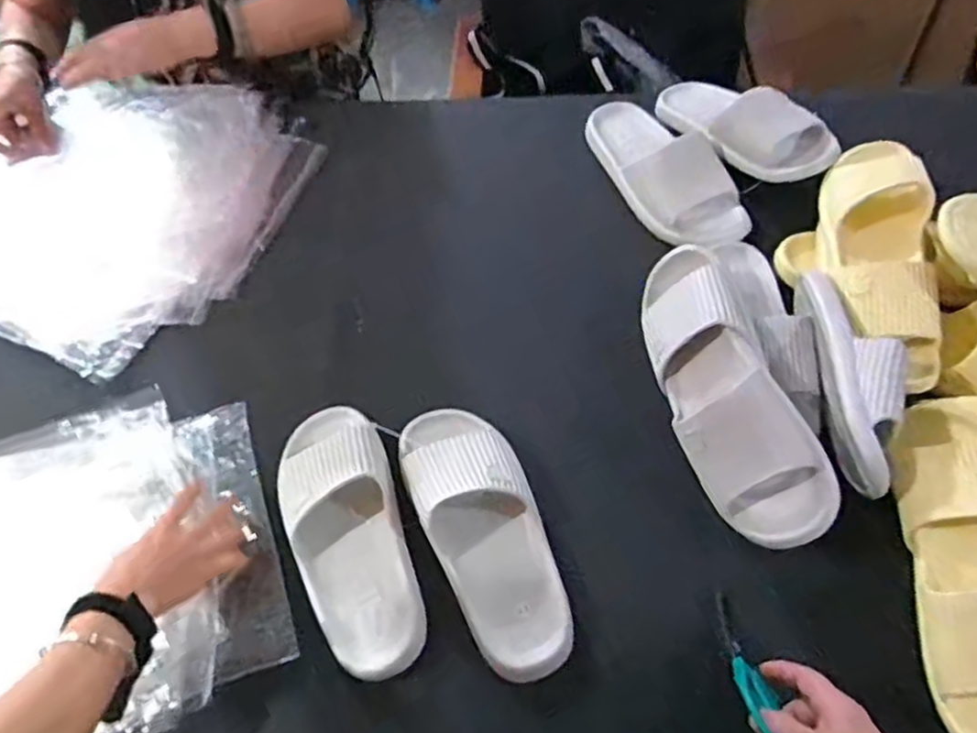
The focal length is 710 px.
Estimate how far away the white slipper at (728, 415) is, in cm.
69.1
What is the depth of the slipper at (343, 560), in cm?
66.9
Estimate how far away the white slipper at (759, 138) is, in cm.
91.2
